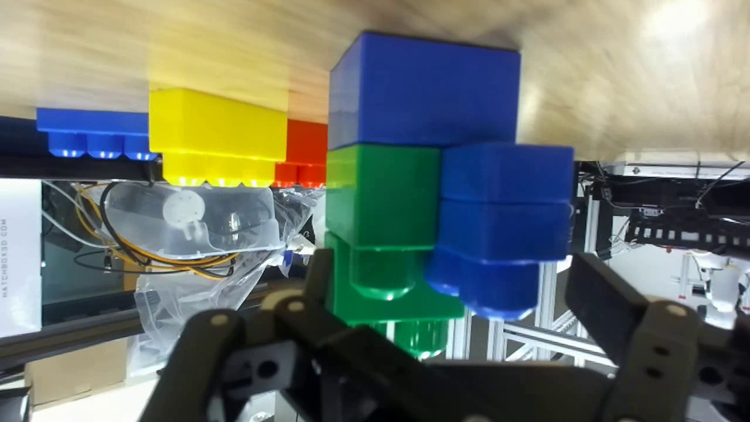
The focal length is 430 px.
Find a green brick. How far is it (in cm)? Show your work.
Position in the image: (384, 177)
Opposite edges: (381, 250), (384, 146)
Size in the image = √((384 − 381)² + (250 − 146)²) = 104 px
Real size ≈ 3.7 cm
Distance = focal length × real size ÷ size in the image = 430 × 3.7 ÷ 104 = 15.3 cm
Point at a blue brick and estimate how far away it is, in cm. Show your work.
Position in the image: (425, 92)
Opposite edges: (422, 145), (426, 40)
Size in the image = √((426 − 422)² + (145 − 40)²) = 105 px
Real size ≈ 3.8 cm
Distance = focal length × real size ÷ size in the image = 430 × 3.8 ÷ 105 = 15.6 cm
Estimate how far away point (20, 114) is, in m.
0.418
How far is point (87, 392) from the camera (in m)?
1.198
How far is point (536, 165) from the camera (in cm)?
13.7
